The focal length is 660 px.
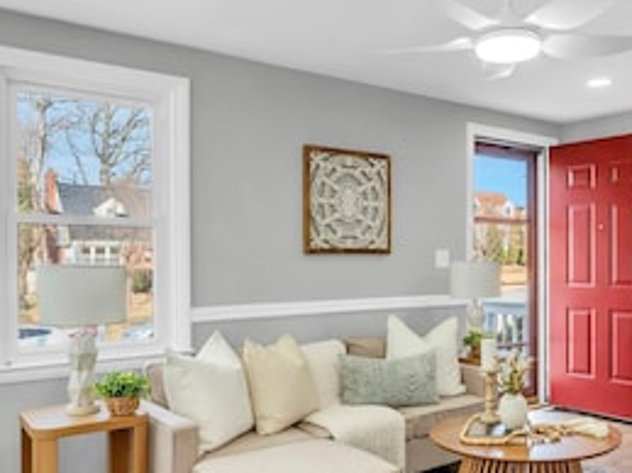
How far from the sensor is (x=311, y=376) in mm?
3351

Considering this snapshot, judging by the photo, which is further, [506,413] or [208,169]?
[208,169]

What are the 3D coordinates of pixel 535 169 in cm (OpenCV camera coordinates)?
(191, -57, 560)

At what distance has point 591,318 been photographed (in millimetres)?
5078

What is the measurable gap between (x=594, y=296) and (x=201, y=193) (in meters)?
3.21

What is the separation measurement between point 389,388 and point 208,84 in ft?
6.44

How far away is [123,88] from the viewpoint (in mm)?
3552

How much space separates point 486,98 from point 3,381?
3.52 metres

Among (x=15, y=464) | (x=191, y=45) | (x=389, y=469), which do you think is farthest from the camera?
(x=191, y=45)

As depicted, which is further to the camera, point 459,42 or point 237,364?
point 237,364

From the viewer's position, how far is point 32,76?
3341mm

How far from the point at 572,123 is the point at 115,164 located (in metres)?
3.73

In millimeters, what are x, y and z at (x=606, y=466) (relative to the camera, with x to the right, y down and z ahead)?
(1768, 1402, 3819)

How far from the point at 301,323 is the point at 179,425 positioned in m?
1.45

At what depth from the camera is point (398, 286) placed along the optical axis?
454 centimetres

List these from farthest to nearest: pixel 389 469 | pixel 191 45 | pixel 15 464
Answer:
1. pixel 191 45
2. pixel 15 464
3. pixel 389 469

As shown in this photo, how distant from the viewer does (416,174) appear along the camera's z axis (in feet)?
15.2

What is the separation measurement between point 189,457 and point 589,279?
3646 millimetres

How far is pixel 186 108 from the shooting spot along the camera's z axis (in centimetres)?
368

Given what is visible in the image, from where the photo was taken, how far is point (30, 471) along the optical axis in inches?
110

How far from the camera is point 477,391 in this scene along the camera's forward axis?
3.93 m

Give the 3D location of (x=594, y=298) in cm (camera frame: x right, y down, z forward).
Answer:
(222, 50, 507)

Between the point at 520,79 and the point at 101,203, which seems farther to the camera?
the point at 520,79
